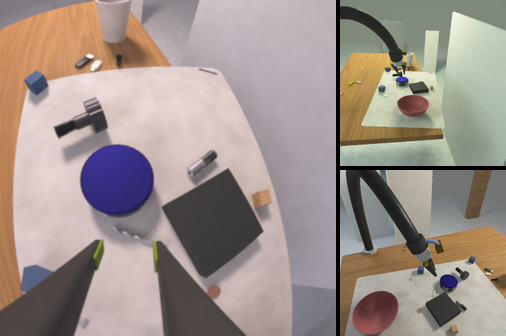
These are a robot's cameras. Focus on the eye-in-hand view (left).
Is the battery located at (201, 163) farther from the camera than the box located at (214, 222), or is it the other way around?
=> The battery
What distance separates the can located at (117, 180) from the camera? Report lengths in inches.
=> 7.7 inches
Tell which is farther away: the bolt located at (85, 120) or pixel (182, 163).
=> Pixel (182, 163)
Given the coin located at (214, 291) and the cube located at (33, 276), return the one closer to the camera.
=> The cube
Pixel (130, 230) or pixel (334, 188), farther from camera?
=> Pixel (334, 188)
